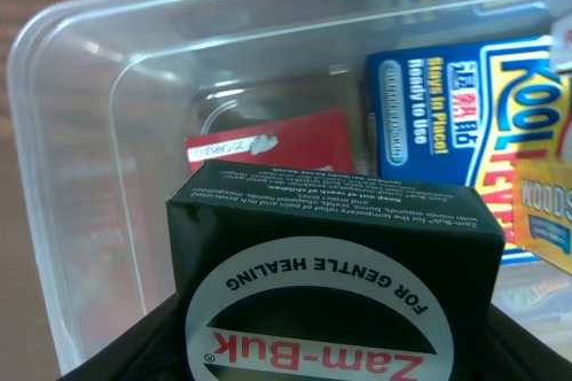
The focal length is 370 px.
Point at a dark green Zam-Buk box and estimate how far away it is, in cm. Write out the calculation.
Position in the image: (337, 265)
Edges: (174, 270), (496, 270)
Apparent span = 496 − 174 = 322 px
Physical span ≈ 5.9 cm
Depth = focal length × physical span / apparent span = 370 × 5.9 / 322 = 6.8 cm
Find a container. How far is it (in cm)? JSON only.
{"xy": [240, 65], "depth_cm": 18.3}
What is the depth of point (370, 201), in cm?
7.3
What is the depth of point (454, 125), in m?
0.17
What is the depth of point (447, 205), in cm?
7.5
